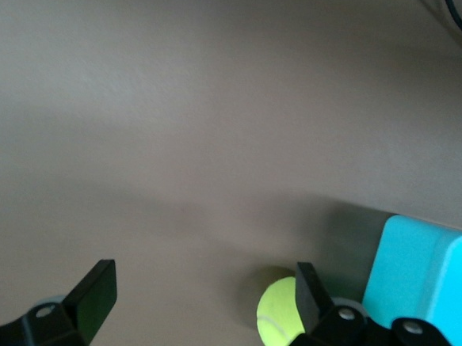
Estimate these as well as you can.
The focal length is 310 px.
Is the arm lined up on the ball near [283, 323], give or take 2 inches? Answer: Nope.
What's the approach distance from the fingertips to the blue bin near [421, 283]? Answer: 1.7 inches.
Work out how much the end effector should move sideways and vertically to point at the blue bin near [421, 283]. Answer: Right 5.7 inches and down 1.3 inches.
How far should the end effector advance along its axis to be level with the ball near [283, 323]? Answer: 2.7 inches.
